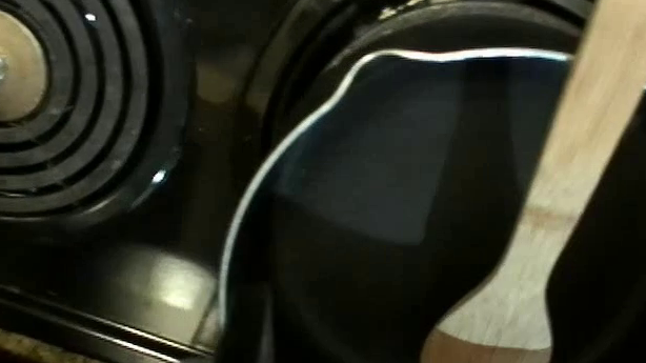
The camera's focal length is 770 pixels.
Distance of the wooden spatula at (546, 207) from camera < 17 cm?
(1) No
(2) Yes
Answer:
(1) No
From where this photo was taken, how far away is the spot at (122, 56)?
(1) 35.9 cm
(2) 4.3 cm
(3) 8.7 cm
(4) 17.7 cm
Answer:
(1) 35.9 cm
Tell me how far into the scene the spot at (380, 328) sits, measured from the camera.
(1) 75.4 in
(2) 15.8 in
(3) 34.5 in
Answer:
(2) 15.8 in
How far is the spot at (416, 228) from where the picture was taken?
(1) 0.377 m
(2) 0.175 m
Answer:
(1) 0.377 m
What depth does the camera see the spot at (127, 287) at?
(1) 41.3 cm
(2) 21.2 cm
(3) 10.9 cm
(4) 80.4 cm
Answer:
(1) 41.3 cm
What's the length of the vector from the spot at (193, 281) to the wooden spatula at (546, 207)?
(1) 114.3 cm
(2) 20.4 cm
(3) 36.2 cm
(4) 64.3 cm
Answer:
(2) 20.4 cm
